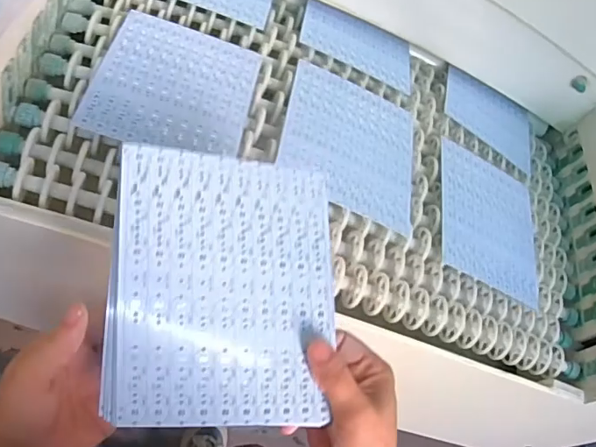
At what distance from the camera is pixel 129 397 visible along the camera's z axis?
282mm

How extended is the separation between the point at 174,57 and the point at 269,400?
0.353m

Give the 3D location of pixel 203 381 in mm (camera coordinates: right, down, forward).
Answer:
(-55, 93, 305)

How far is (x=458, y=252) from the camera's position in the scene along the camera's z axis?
0.557 meters

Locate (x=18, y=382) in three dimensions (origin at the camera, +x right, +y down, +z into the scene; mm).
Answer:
(-157, 88, 265)

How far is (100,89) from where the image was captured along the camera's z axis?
0.467 metres

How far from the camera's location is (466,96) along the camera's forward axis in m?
0.708

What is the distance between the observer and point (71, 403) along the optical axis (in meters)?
0.300

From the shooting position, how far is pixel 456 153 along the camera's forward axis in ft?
2.054

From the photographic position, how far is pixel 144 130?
1.508 feet

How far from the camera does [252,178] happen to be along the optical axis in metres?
0.367

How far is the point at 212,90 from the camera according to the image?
51.3 centimetres

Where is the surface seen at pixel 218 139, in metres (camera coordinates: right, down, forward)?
(-0.070, -0.077, 0.486)
